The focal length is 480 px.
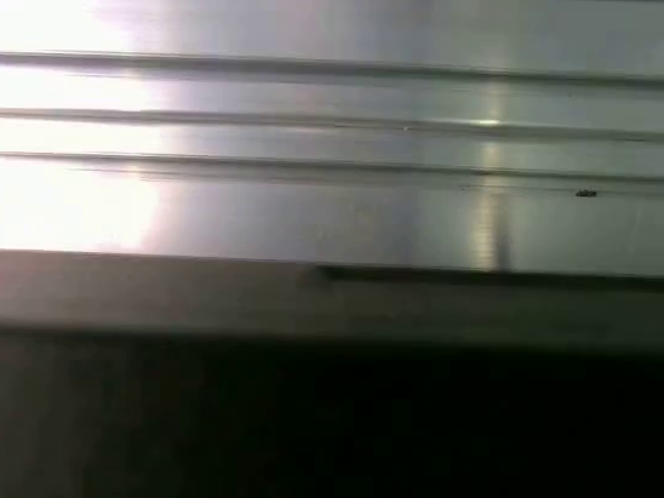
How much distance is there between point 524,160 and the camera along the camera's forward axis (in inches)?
8.29

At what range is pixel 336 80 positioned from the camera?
191mm

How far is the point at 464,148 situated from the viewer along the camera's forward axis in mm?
206

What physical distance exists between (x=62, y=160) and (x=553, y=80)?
0.674 ft

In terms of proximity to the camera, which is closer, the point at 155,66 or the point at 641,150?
the point at 155,66

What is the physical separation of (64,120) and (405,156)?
0.142m

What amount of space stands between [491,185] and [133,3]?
0.167 meters

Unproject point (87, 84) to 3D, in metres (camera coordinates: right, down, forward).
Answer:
(-0.098, -0.066, 0.188)

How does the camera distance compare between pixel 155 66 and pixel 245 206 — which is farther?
pixel 245 206

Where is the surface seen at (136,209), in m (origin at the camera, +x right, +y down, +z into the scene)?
(-0.087, -0.018, 0.209)

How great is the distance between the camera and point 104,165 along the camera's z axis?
0.662 feet

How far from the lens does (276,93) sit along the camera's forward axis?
0.192m

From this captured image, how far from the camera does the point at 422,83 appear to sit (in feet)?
0.634

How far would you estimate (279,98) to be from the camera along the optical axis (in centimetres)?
19.3

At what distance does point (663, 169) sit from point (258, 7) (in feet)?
0.607

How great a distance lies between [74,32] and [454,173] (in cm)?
16.7

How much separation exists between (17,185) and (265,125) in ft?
0.370

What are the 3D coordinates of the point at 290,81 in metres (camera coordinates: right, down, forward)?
(-0.017, -0.067, 0.191)

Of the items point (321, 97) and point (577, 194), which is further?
point (577, 194)

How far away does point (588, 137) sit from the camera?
20.5 cm

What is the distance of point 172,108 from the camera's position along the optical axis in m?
0.192
